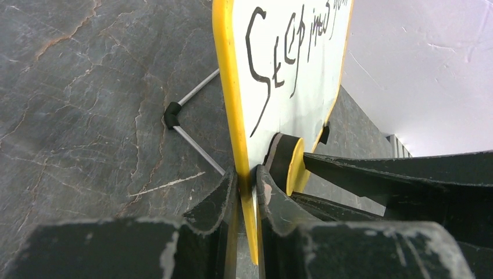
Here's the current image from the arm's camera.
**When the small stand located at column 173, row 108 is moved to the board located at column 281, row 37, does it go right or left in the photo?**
right

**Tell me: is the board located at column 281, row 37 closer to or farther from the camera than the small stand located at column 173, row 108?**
closer

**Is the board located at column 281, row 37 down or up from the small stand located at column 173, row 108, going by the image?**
up

